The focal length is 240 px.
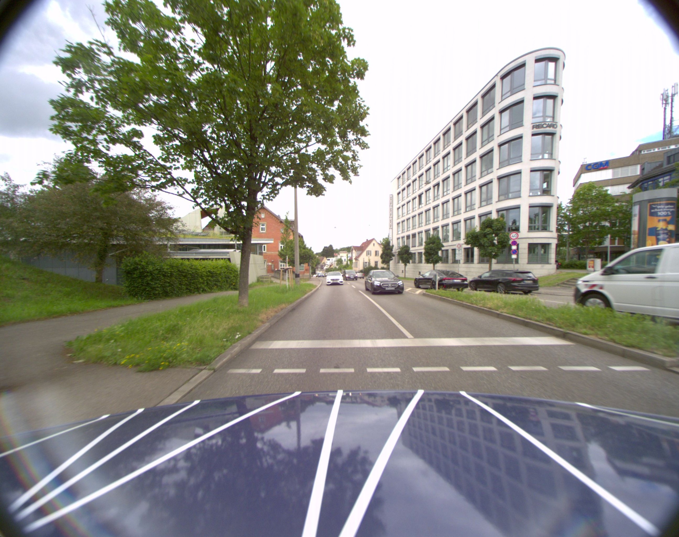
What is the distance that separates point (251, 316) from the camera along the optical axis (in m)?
7.58

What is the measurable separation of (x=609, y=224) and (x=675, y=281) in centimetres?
48

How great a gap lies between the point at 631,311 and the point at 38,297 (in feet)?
46.5

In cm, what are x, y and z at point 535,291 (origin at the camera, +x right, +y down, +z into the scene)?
(1002, 106, 1227)

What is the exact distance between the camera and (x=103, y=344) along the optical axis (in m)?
4.60

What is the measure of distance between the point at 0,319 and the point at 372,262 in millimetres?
75018

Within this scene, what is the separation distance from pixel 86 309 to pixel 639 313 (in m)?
12.3

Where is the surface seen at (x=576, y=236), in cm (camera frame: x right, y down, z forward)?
(173, -25, 175)

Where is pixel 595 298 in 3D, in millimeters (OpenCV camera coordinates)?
(1767, 187, 1658)

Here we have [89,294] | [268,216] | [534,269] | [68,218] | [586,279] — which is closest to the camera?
[586,279]

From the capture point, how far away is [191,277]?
13.0 metres

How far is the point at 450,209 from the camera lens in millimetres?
33574

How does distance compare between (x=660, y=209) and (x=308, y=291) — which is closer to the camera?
(x=660, y=209)

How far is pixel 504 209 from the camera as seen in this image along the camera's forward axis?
24526mm

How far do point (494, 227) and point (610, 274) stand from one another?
24.3 m

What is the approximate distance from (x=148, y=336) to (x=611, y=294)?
7.11m

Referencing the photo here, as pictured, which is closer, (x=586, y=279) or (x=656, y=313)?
(x=656, y=313)

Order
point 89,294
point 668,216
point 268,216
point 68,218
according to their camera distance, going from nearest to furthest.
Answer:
point 668,216
point 68,218
point 89,294
point 268,216

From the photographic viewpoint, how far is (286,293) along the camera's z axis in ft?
45.0

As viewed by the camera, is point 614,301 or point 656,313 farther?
point 614,301

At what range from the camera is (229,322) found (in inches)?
272

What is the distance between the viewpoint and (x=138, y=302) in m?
10.2

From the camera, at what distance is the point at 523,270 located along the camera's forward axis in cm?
2332
